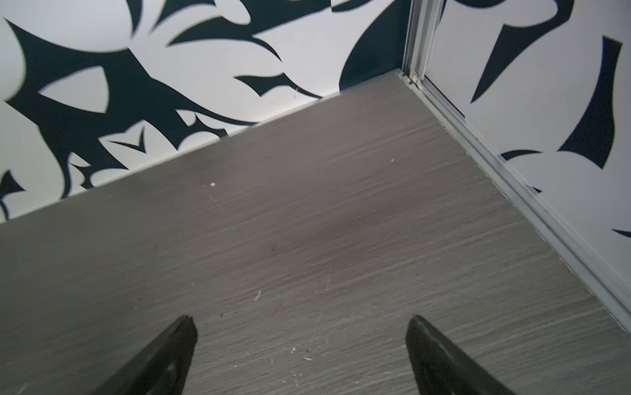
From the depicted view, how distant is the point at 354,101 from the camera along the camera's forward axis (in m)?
0.430

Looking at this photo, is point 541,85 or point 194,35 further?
point 194,35

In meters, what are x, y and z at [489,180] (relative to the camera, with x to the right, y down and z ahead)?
(0.245, -0.024, 0.291)

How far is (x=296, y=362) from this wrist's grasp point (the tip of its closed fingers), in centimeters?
18.0

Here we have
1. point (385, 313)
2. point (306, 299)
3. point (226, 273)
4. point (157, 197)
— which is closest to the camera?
point (385, 313)

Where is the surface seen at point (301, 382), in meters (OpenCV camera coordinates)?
(-0.002, 0.175, 0.226)

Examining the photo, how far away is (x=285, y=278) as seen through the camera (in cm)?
28.5

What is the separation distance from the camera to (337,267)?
0.905ft

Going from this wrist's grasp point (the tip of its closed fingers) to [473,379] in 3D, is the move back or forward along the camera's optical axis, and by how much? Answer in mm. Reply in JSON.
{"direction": "back", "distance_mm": 35}

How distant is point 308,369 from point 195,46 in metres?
0.461

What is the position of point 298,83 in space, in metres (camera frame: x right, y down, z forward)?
(-0.012, -0.220, 0.452)

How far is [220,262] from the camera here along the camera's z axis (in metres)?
0.319

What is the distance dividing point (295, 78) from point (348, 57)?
11.1 cm

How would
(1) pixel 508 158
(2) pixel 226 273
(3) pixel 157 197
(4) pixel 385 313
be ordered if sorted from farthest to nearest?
(3) pixel 157 197, (1) pixel 508 158, (2) pixel 226 273, (4) pixel 385 313

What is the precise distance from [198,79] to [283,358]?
43.5cm

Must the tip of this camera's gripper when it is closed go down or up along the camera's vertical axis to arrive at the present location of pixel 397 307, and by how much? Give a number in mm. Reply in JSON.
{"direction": "down", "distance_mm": 58}

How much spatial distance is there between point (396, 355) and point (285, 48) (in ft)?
1.483

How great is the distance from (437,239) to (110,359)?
0.434 meters

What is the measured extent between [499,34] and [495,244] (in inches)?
11.00

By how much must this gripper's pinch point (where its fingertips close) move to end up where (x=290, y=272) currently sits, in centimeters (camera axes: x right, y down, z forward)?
(-1.8, 3.8, 19.3)

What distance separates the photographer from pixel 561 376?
0.185 m

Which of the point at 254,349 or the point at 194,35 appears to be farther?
the point at 194,35

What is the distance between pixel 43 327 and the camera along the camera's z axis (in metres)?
0.334

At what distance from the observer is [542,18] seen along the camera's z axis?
0.851 ft

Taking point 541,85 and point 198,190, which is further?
point 198,190

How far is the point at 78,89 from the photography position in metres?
0.369

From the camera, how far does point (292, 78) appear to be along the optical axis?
0.441 meters
